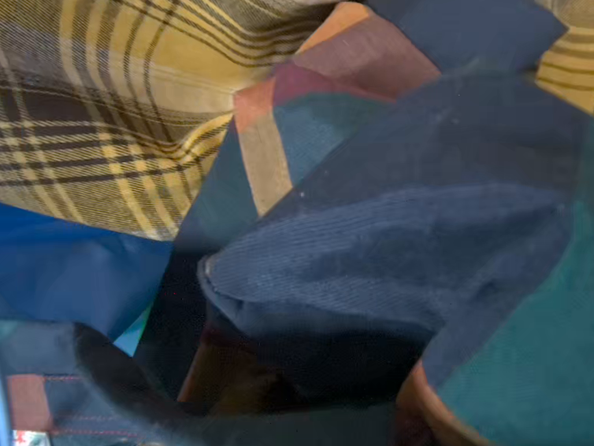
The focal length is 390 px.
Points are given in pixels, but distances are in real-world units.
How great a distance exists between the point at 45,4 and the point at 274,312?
20.1 centimetres

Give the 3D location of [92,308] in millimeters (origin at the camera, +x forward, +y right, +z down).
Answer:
(278, -124, 52)

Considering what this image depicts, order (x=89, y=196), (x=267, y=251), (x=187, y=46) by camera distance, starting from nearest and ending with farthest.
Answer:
(x=267, y=251) → (x=89, y=196) → (x=187, y=46)

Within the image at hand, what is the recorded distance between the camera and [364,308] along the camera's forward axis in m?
0.097

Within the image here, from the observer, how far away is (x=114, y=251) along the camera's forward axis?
11.35 inches

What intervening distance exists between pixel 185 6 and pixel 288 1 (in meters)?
0.052

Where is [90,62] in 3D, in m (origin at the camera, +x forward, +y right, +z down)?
(0.255, -0.108, -0.080)

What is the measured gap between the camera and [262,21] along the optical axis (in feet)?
0.769

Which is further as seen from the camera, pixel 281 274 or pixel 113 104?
pixel 113 104

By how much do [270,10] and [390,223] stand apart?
183 mm

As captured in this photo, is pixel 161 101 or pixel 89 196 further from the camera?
pixel 161 101

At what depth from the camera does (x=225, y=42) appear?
25.0 cm

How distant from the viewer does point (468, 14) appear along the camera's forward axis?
0.176 metres

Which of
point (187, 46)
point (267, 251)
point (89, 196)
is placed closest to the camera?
point (267, 251)

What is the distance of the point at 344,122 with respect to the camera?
5.25 inches

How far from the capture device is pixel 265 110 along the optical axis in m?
0.153

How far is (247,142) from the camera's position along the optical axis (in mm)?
160

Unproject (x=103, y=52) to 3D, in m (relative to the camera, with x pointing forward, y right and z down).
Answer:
(0.257, -0.102, -0.086)

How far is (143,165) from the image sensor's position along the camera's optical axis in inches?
9.04

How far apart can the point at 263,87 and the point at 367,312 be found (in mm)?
95

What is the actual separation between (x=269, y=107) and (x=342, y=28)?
9.2 cm

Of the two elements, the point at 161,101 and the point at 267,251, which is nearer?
the point at 267,251
